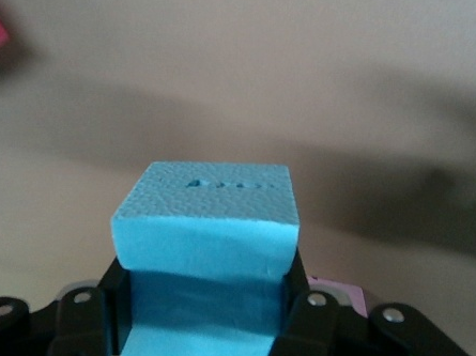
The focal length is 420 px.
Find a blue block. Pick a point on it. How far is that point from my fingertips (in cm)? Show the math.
Where the fingertips would meet: pixel (210, 275), depth ~ 16.4 cm
Blue block: pixel (205, 231), depth ~ 12.6 cm
Ahead = object depth - fingertip depth = 12.6 - 16.4 = -3.8 cm
Right of the fingertips ~ 0.1 cm
Down from the fingertips ~ -2.8 cm
Total distance = sqrt(ahead**2 + right**2 + down**2) = sqrt((-3.8)**2 + 0.1**2 + (-2.8)**2) = 4.7 cm
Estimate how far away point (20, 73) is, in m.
0.327
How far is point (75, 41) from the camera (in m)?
0.314
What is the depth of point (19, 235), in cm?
37.7
